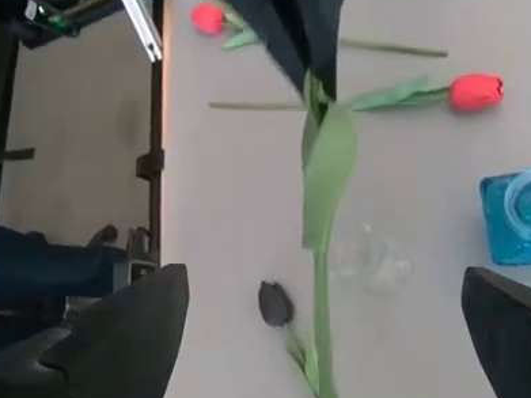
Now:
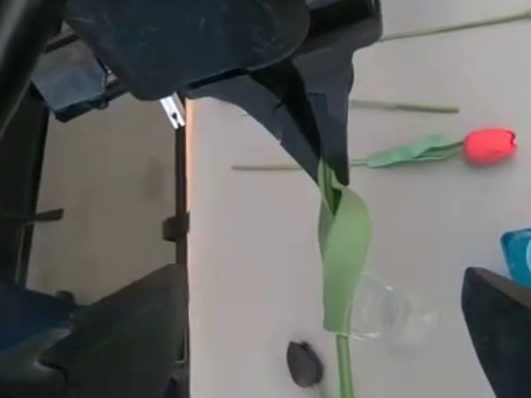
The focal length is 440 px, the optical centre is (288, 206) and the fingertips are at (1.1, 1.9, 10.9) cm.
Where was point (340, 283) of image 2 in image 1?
[321, 202]
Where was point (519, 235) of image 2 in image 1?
[499, 180]
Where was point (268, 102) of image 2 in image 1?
out of view
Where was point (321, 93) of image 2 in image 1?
out of view
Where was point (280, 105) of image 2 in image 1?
[266, 1]
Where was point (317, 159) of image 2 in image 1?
[304, 69]
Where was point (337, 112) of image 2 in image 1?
[329, 18]
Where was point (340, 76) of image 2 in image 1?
out of view
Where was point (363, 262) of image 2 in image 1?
[345, 182]
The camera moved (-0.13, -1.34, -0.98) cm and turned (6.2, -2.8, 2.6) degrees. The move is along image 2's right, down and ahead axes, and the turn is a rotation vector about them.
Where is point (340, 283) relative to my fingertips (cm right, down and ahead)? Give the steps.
Match in image 1: (321, 202)
Lens distortion: small
Corrected for the turn = (321, 202) rotated by (-6.2, 2.8, -2.6) degrees = (344, 248)
Disparity in y = 248 - 283 = -35 px
Pixels from centre = 248 - 206 = 42 px
Depth = (focal length * move down - pixels from centre * move ahead) / disparity = (440 * (-1.34) - 42 * (-0.98)) / (-35) = (-589.6 - (-41.16)) / (-35) = -548.44 / (-35) = 15.7 cm
Right of the camera = (x - centre x) * depth / focal length = (340 - 288) * 15.7 / 440 = 1.9 cm
Down from the camera = (y - centre y) * depth / focal length = (283 - 206) * 15.7 / 440 = 2.7 cm
Offset = (right, down, depth) - fingertips = (1.9, 2.7, 15.7) - (1.1, 1.9, 10.9) = (0.8, 0.8, 4.8) cm
Is that point where the fingertips would close? no
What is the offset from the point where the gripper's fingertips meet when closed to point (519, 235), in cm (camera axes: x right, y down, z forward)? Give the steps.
Match in image 1: (499, 180)
Lens distortion: small
Corrected for the turn = (499, 180) rotated by (-6.2, 2.8, -2.6) degrees = (525, 217)
Disparity in y = 217 - 235 = -18 px
Pixels from centre = 217 - 206 = 11 px
Depth = (focal length * move down - pixels from centre * move ahead) / disparity = (440 * (-1.34) - 11 * (-0.98)) / (-18) = (-589.6 - (-10.78)) / (-18) = -578.82 / (-18) = 32.2 cm
Right of the camera = (x - centre x) * depth / focal length = (519 - 288) * 32.2 / 440 = 16.9 cm
Down from the camera = (y - centre y) * depth / focal length = (235 - 206) * 32.2 / 440 = 2.1 cm
Offset = (right, down, depth) - fingertips = (16.9, 2.1, 32.2) - (1.1, 1.9, 10.9) = (15.8, 0.2, 21.3) cm
Is that point where the fingertips would close? no
